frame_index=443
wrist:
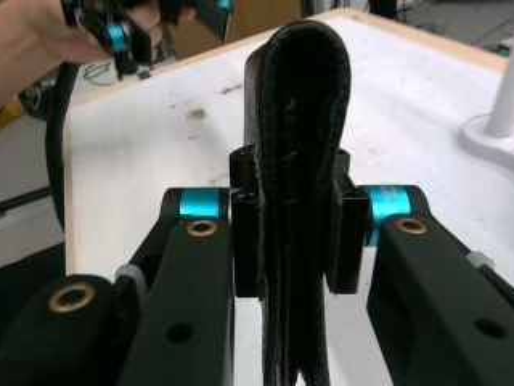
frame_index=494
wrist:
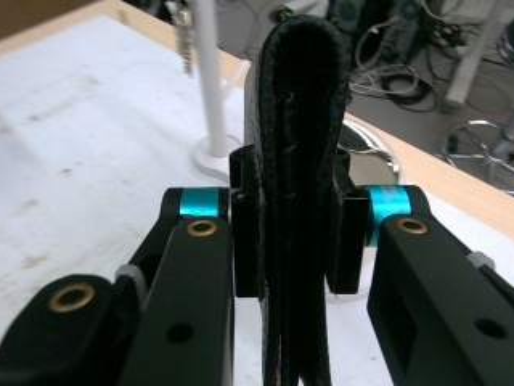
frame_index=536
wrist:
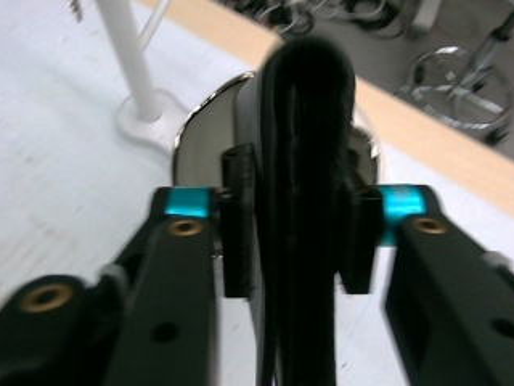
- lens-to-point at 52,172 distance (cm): 30.0
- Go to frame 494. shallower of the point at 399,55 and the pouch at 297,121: pouch at 297,121
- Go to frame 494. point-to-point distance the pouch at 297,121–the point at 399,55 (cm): 185.1
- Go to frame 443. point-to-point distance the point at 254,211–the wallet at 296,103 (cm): 2.8
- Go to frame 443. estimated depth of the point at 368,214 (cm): 8.6
